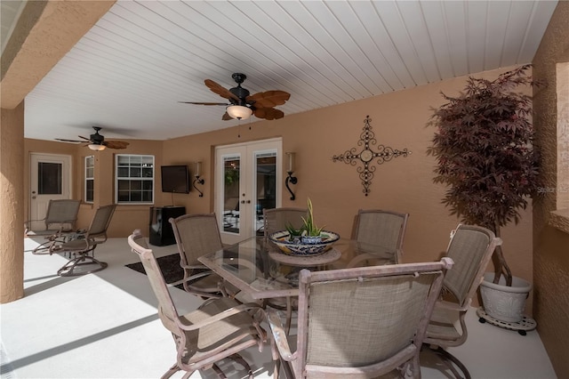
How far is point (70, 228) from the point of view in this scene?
21.1ft

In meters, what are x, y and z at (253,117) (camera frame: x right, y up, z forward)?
(-0.53, 1.25, 4.41)

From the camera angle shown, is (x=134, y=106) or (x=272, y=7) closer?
(x=272, y=7)

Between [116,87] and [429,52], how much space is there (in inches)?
133

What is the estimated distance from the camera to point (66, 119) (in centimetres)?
447

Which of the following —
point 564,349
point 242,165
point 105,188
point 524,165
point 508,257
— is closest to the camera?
point 564,349

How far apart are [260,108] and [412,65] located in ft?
5.06

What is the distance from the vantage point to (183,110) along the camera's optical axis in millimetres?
3959

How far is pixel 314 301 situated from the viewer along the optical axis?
2.95ft

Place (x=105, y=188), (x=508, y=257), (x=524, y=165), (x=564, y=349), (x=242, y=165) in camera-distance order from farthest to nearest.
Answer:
1. (x=105, y=188)
2. (x=242, y=165)
3. (x=508, y=257)
4. (x=524, y=165)
5. (x=564, y=349)

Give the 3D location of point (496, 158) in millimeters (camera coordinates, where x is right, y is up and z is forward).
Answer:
(1858, 269, 2223)

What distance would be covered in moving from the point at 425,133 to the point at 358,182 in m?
0.98

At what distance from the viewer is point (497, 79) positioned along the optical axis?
7.72ft

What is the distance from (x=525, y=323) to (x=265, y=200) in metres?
3.61

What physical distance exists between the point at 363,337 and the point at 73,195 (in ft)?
28.7

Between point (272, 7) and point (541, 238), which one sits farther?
point (541, 238)

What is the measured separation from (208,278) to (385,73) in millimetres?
2700

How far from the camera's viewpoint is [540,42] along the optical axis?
2.05 metres

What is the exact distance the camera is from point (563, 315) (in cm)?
165

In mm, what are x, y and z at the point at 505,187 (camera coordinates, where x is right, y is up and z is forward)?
(1883, 19, 2162)

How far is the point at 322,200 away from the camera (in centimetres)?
378

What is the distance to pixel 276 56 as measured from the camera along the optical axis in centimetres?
227

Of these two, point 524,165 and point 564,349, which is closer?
point 564,349
